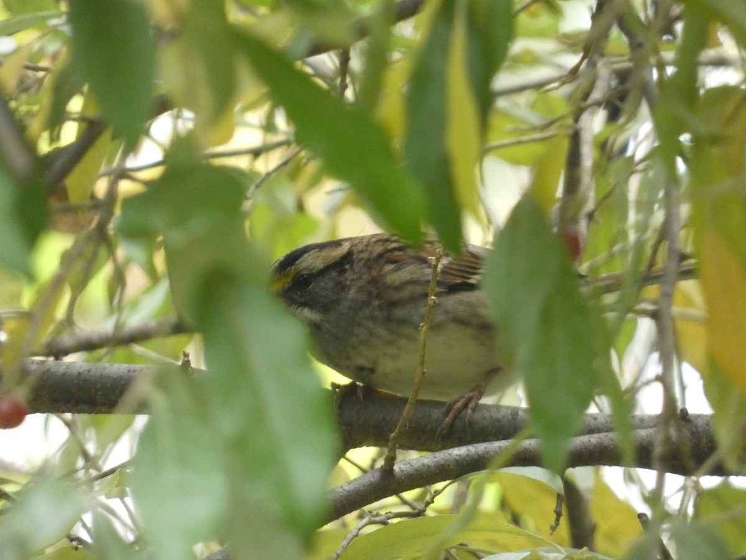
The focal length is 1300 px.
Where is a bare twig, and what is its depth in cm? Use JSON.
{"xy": [421, 365], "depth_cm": 33.6}
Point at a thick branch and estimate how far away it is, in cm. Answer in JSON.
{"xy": [350, 412], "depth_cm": 41.9}
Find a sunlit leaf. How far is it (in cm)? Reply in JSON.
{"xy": [242, 353], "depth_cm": 23.0}
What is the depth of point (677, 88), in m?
0.274
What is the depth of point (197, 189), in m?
0.230
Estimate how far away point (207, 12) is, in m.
0.230
